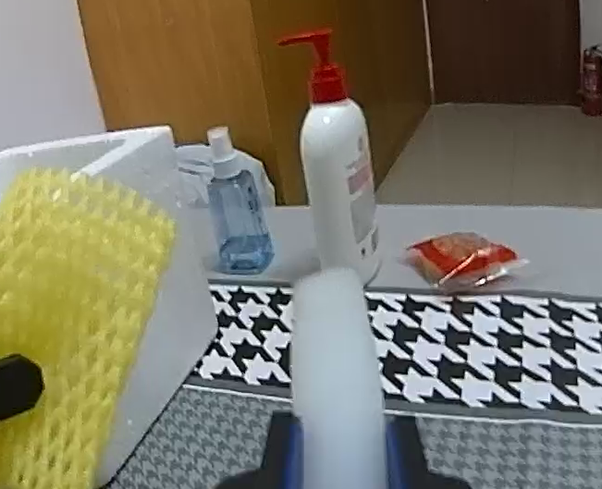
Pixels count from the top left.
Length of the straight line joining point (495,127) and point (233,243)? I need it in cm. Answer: Approximately 306.6 cm.
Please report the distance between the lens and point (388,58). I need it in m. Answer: Approximately 2.741 m.
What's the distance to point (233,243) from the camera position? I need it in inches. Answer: Approximately 19.6 in.
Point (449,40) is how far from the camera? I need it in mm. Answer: Approximately 3601 mm.
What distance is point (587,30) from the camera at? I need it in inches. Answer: Approximately 126.3 in.
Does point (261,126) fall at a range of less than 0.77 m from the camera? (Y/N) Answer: N.
